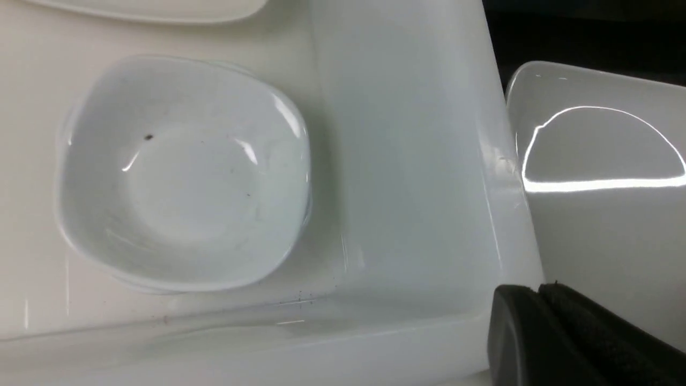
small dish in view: YES
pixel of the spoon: spoon not visible
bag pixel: not found
